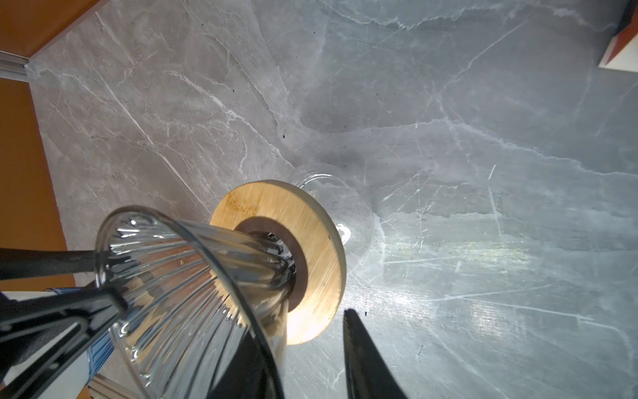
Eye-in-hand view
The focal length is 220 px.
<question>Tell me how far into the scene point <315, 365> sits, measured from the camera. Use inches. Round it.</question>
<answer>11 inches.</answer>
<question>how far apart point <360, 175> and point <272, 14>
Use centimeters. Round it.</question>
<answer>19 centimeters.</answer>
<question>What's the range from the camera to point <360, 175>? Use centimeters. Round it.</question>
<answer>23 centimeters.</answer>
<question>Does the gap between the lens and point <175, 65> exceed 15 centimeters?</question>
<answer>Yes.</answer>
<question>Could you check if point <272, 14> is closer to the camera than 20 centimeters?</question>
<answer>No.</answer>
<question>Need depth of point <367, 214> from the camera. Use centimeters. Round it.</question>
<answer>23 centimeters.</answer>
